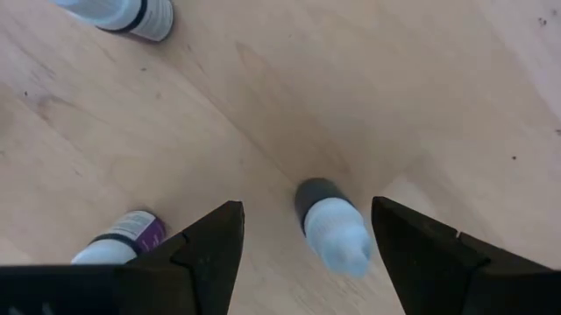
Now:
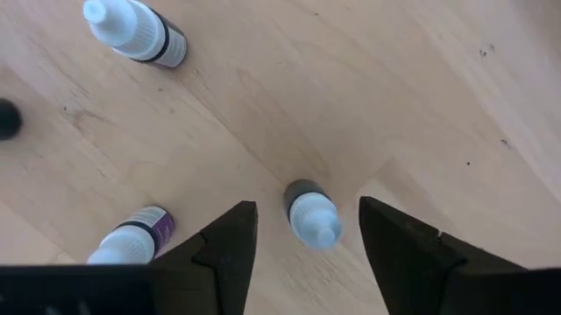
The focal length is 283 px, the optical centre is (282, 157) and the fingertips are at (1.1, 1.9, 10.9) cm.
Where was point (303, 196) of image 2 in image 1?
[322, 202]
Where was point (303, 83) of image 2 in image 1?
[318, 61]
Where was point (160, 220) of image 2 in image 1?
[147, 230]
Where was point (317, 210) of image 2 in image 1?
[343, 224]
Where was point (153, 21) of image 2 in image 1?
out of view
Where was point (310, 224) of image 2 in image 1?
[336, 243]
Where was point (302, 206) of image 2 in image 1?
[323, 216]
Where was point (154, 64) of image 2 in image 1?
[132, 36]
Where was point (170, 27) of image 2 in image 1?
out of view
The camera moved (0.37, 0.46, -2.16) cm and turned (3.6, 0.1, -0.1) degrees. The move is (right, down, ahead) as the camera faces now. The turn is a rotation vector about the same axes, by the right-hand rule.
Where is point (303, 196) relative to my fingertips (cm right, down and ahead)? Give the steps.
In image 1: (322, 202)
Lens distortion: small
With the camera's turn undone = (322, 202) rotated by (-3.6, -0.1, 0.1) degrees = (322, 220)
Parallax in y = 220 - 196 = 24 px
Pixels from centre = 220 - 157 = 63 px
Depth = (focal length * move down - pixels from centre * move ahead) / parallax = (283 * 0.46 - 63 * (-2.16)) / 24 = (130.18 - (-136.08)) / 24 = 266.26 / 24 = 11.1 cm
Right of the camera = (x - centre x) * depth / focal length = (303 - 282) * 11.1 / 283 = 0.8 cm
Down from the camera = (y - centre y) * depth / focal length = (196 - 157) * 11.1 / 283 = 1.5 cm
From the fingertips = (right, down, depth) - fingertips = (0.8, 1.5, 11.1) - (1.1, 1.9, 10.9) = (-0.3, -0.4, 0.2) cm
Between the fingers? yes
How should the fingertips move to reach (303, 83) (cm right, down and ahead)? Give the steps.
In image 1: (318, 61)
Lens distortion: small
With the camera's turn undone = (318, 61) rotated by (-3.6, -0.1, 0.1) degrees = (317, 81)
Parallax in x = 317 - 303 = 14 px
Pixels from centre = 317 - 282 = 35 px
Depth = (focal length * move right - pixels from centre * move ahead) / parallax = (283 * 0.37 - 35 * (-2.16)) / 14 = (104.71 - (-75.6)) / 14 = 180.31 / 14 = 12.9 cm
Right of the camera = (x - centre x) * depth / focal length = (303 - 282) * 12.9 / 283 = 1.0 cm
Down from the camera = (y - centre y) * depth / focal length = (83 - 157) * 12.9 / 283 = -3.4 cm
From the fingertips = (right, down, depth) - fingertips = (1.0, -3.4, 12.9) - (1.1, 1.9, 10.9) = (-0.1, -5.3, 2.0) cm
Between the fingers? no
